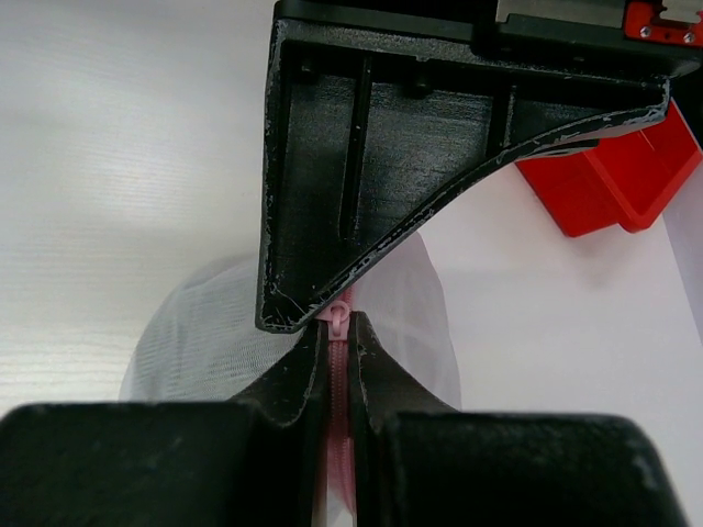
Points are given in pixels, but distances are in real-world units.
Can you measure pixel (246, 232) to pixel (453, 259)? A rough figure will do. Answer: about 18 centimetres
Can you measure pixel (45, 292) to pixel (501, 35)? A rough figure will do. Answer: about 26 centimetres
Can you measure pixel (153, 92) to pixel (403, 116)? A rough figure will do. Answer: about 26 centimetres
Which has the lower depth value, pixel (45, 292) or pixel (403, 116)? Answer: pixel (403, 116)
